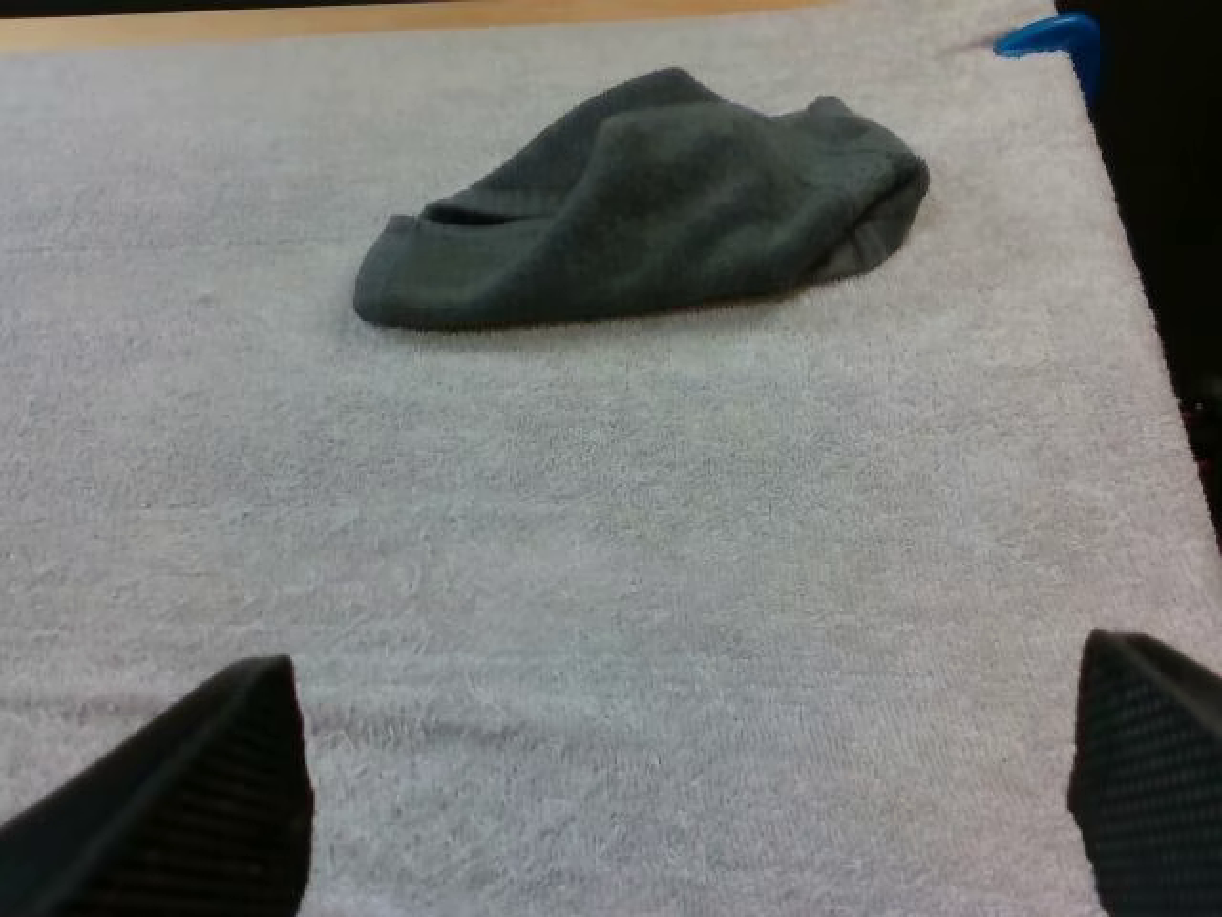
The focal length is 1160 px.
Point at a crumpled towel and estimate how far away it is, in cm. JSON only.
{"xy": [640, 201], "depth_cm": 50.4}
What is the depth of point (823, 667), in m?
0.39
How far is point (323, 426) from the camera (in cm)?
50.3
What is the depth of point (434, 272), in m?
0.53
